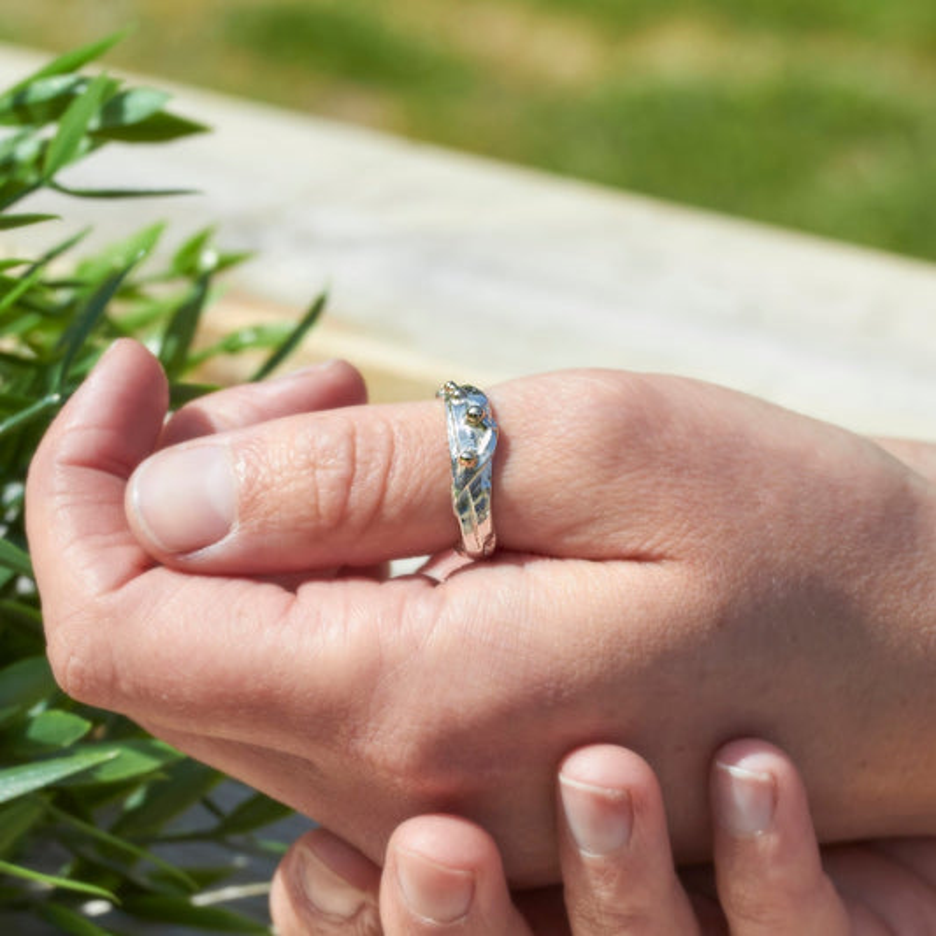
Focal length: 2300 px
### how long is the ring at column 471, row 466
Maybe 0.021 m.

